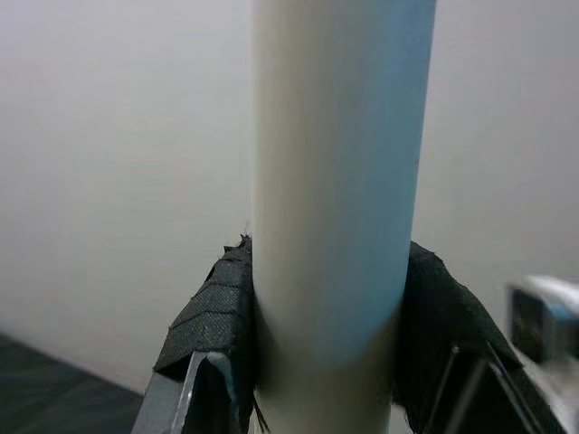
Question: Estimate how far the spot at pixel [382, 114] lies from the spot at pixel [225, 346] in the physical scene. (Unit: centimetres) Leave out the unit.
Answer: 4.5

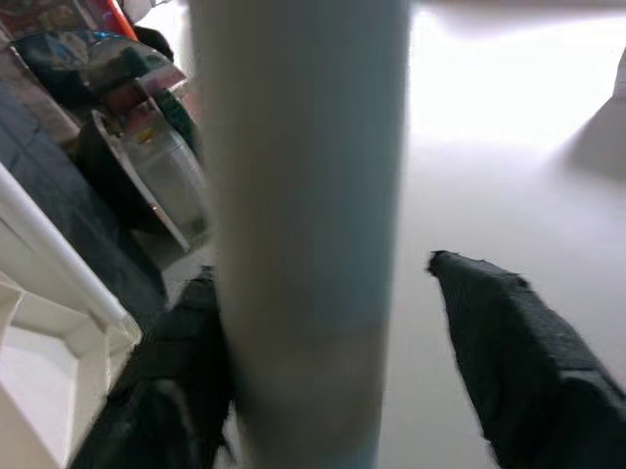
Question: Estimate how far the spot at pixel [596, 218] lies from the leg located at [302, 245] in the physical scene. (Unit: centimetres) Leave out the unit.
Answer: 91.4

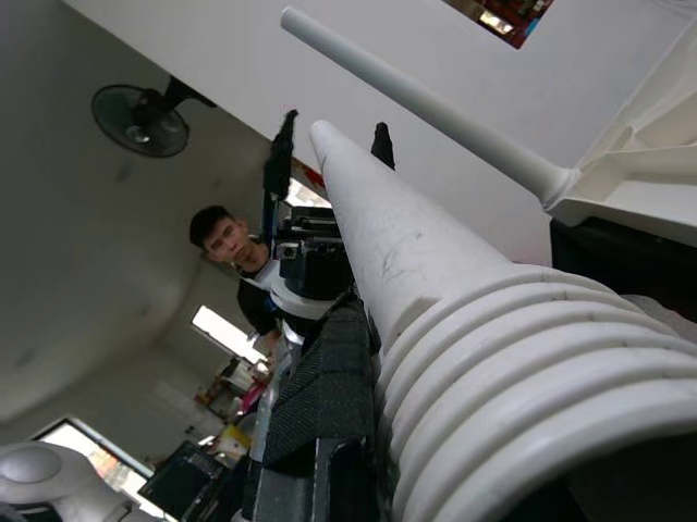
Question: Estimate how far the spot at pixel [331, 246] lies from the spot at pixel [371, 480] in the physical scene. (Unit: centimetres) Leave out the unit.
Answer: 19.9

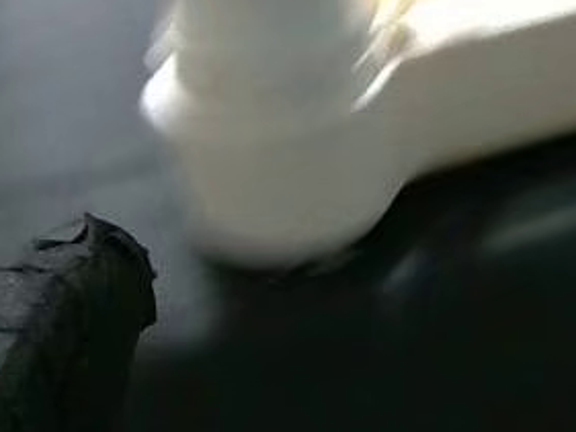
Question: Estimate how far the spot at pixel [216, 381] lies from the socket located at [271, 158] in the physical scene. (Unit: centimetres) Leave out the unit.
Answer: 4.6

